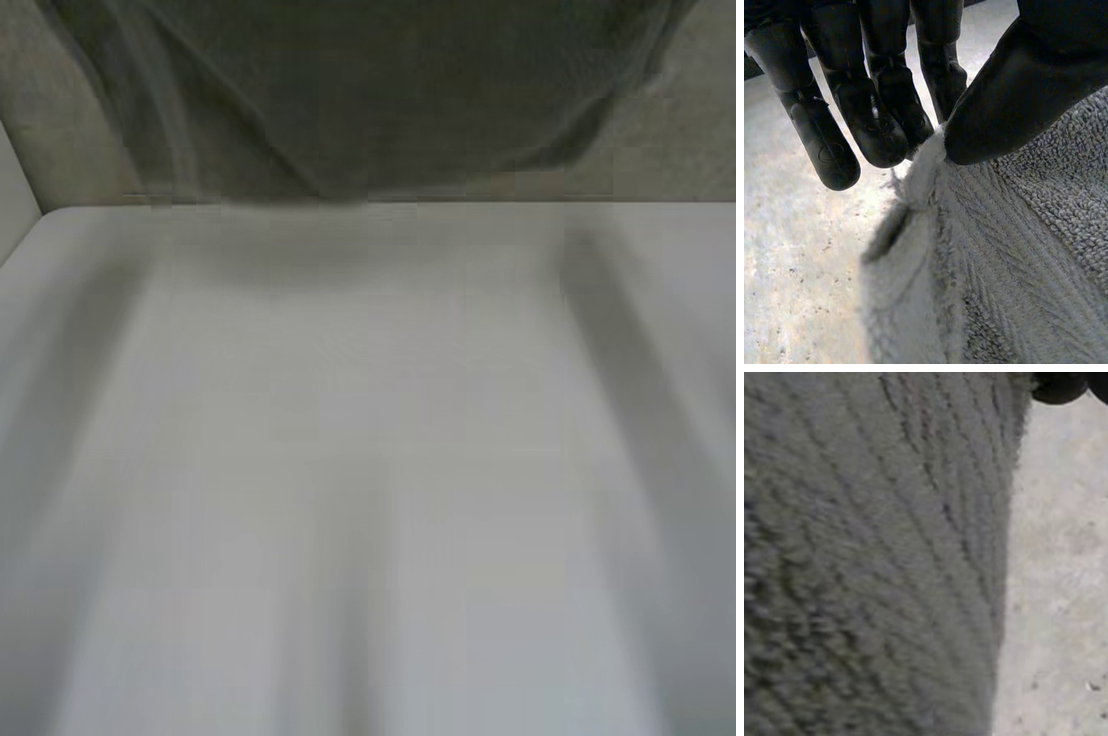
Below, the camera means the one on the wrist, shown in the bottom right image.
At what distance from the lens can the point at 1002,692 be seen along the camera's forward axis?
0.53 m

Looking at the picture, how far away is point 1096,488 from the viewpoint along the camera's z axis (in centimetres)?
60.1

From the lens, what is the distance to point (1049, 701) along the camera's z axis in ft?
1.72

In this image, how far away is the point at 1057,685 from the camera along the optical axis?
530 mm

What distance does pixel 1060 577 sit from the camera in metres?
0.56
